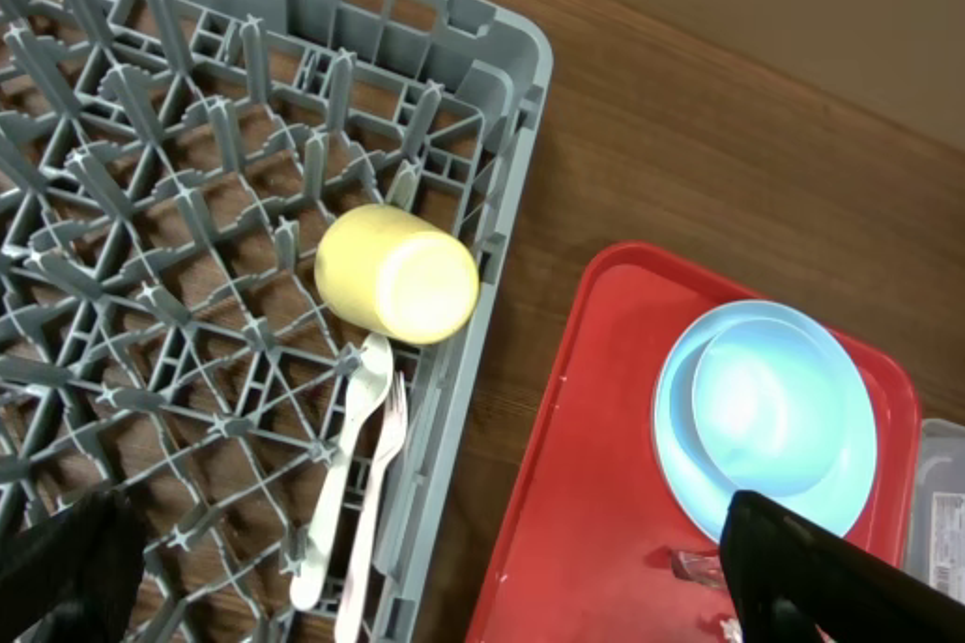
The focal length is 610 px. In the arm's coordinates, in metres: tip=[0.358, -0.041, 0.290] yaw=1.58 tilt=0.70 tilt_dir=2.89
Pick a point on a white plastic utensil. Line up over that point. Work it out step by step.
White plastic utensil: at (371, 378)
Going straight down, the gripper lands at: (330, 460)
Gap right in the image ≈ 0.023 m
Gap up in the image ≈ 0.051 m
Image right, in the arm's axes = (cos(yaw), sin(yaw)) = (cos(1.58), sin(1.58)) = (-0.009, 1.000)
Image up, in the arm's axes = (-sin(yaw), cos(yaw)) = (-1.000, -0.009)
Move = gap right × image right + gap up × image up = 0.023 × (-0.009, 1.000) + 0.051 × (-1.000, -0.009) = (-0.051, 0.023) m
New position = tip + move = (0.358, -0.041) + (-0.051, 0.023) = (0.307, -0.018) m
Distance to move = √((-0.051)² + 0.023²) = 0.056 m
Already lined up (within 0.02 m)? 0.056 ≥ 0.02, so no
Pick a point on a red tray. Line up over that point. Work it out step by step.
Red tray: at (584, 585)
Going straight down, the gripper lands at: (330, 460)
Gap right in the image ≈ 0.171 m
Gap up in the image ≈ -0.080 m
Image right, in the arm's axes = (cos(yaw), sin(yaw)) = (cos(1.58), sin(1.58)) = (-0.009, 1.000)
Image up, in the arm's axes = (-sin(yaw), cos(yaw)) = (-1.000, -0.009)
Move = gap right × image right + gap up × image up = 0.171 × (-0.009, 1.000) + (-0.080) × (-1.000, -0.009) = (0.078, 0.172) m
New position = tip + move = (0.358, -0.041) + (0.078, 0.172) = (0.436, 0.131) m
Distance to move = √(0.078² + 0.172²) = 0.189 m
Already lined up (within 0.02 m)? 0.189 ≥ 0.02, so no
